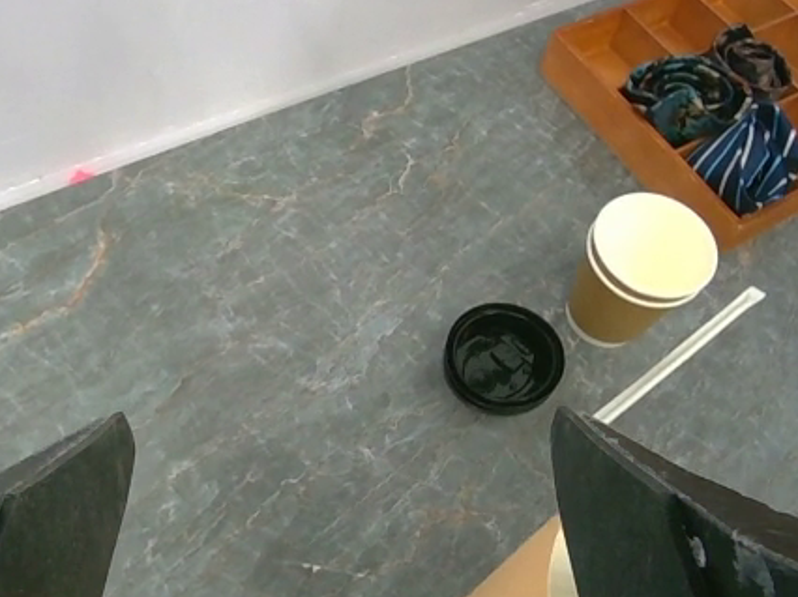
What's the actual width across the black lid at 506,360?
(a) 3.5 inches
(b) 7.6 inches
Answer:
(a)
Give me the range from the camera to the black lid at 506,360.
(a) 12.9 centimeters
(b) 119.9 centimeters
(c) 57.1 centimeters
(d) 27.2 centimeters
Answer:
(c)
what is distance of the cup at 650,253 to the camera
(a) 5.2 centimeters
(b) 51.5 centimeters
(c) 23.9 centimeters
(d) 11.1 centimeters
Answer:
(b)
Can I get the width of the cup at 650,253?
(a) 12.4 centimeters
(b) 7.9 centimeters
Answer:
(b)
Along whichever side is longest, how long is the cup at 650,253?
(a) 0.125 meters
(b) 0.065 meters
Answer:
(a)
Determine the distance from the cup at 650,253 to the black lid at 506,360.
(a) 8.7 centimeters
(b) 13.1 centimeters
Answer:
(b)
